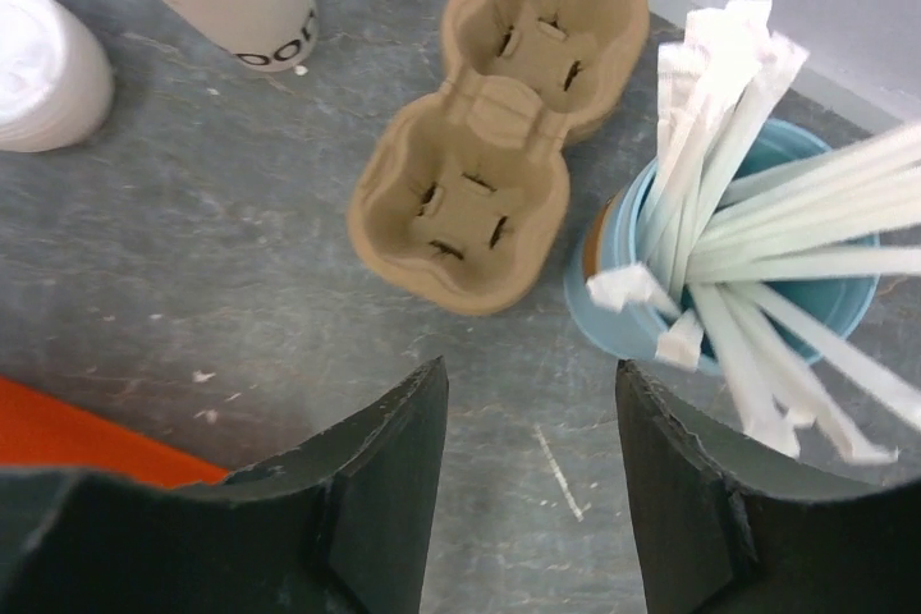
**Question:** Determine whether the brown pulp cup carrier seen at (462, 191) is positioned to the right of the gripper in the frame. Return JSON.
**Answer:** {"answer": false}

**Question:** how far ahead of the gripper tips is the brown pulp cup carrier seen at (462, 191) along its axis
I need it in m. Return JSON.
**Answer:** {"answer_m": 0.182}

**Question:** How far left or right should I steer the arm to line up with the round blue cup seen at (835, 299)? I need it in m. Return JSON. Positive means left.
**Answer:** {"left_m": -0.128}

**Question:** If the end effector travels 0.03 m straight along where it's pointed, does it stop short of the round blue cup seen at (835, 299)? Return JSON.
**Answer:** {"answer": true}

